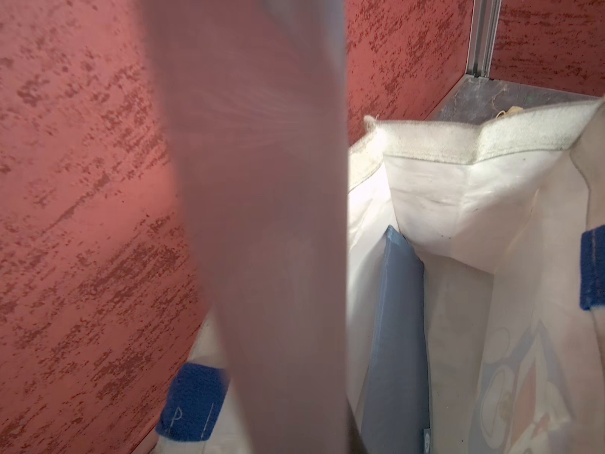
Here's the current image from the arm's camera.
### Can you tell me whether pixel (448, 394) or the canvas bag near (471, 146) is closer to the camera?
the canvas bag near (471, 146)

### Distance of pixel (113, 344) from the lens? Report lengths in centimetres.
30.1cm

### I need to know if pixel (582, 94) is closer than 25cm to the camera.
no

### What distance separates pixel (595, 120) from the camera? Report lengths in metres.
0.131m

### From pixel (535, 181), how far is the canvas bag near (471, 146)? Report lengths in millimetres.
62mm

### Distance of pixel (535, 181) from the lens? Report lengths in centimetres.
17.0cm

